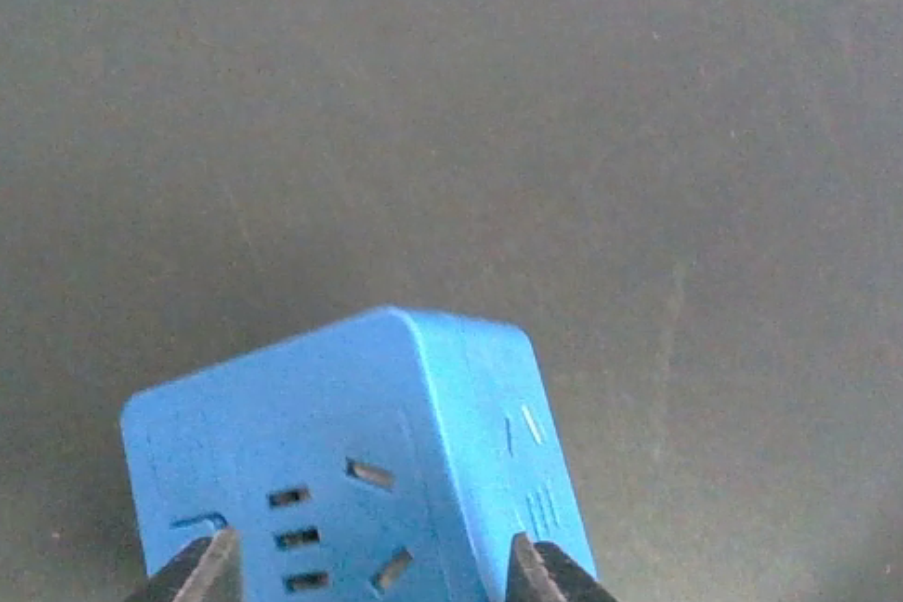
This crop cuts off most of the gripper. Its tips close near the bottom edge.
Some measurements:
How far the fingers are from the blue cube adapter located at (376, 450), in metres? 0.017
